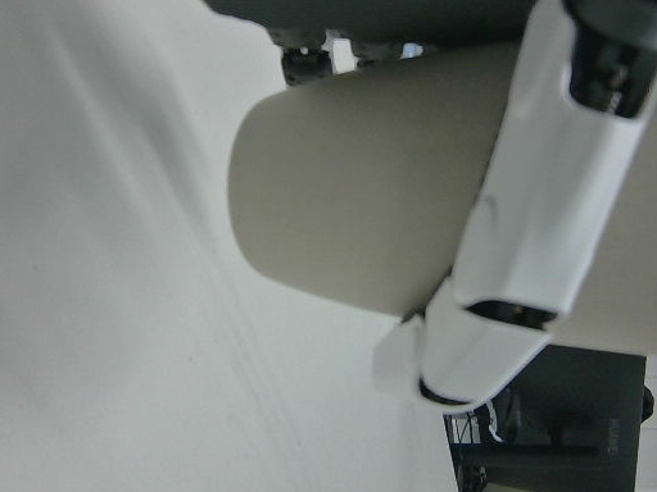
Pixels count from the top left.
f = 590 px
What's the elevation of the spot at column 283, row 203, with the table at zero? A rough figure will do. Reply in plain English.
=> Its height is 119 mm.
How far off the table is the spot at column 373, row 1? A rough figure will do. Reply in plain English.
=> Its height is 150 mm.
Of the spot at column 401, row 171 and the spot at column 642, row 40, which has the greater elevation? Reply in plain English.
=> It's the spot at column 642, row 40.
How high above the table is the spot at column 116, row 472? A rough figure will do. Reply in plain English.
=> Its height is 0 mm.
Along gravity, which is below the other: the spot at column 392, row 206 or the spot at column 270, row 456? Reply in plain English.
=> The spot at column 270, row 456 is lower.
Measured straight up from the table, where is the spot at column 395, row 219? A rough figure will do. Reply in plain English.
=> Its height is 146 mm.
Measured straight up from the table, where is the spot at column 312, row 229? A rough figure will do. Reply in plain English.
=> Its height is 126 mm.
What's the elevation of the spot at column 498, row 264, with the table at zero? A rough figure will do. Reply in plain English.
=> It's 167 mm up.
